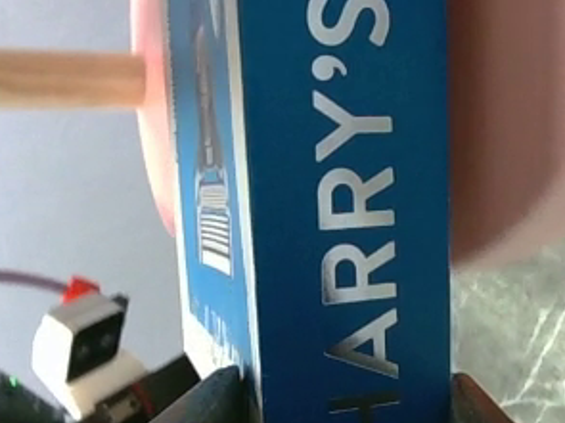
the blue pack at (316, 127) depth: 11.9cm
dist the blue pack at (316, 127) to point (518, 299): 34.9cm
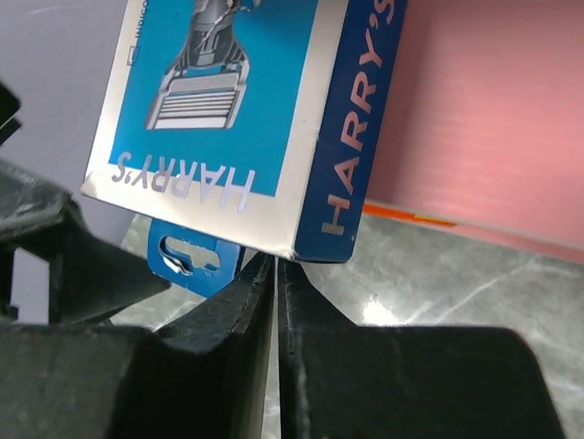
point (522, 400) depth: 3.0cm
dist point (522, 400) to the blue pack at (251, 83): 11.3cm
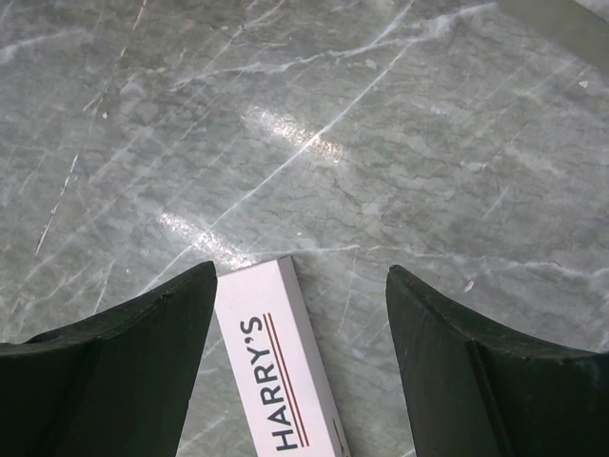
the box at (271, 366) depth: 26.1cm
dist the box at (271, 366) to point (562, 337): 20.0cm
